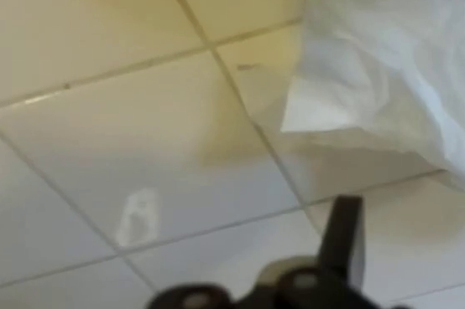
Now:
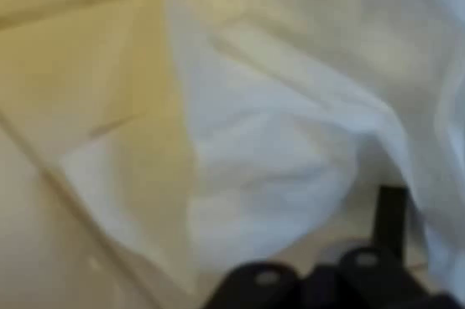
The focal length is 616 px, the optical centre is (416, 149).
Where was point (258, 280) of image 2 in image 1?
on the gripper
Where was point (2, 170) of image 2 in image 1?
[227, 115]
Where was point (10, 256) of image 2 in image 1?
[220, 167]
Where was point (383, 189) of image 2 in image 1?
moved
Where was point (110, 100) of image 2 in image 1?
[294, 73]
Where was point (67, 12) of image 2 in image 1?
[281, 29]
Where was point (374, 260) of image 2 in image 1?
on the gripper
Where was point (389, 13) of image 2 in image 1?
[447, 24]
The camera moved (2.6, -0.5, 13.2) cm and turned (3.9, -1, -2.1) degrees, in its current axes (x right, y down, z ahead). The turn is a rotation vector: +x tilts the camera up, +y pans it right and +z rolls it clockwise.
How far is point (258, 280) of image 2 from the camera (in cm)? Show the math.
Match in image 1: it moves with the camera, so can't triangulate
Depth ~ 11.2 cm
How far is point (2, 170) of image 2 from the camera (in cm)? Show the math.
Match in image 1: (227, 115)
Lens distortion: small
Without the rotation = (227, 115) rotated by (-3.9, 1, 2.1) degrees = (240, 150)
Parallax in x = 240 - 2 = 238 px
Pixels from centre = 240 - 416 = -176 px
Depth = (focal length * move right - pixels from centre * move ahead) / parallax = (616 * 2.6 - (-176) * 13.2) / 238 = (1601.6 - (-2323.2)) / 238 = 3924.8 / 238 = 16.5 cm
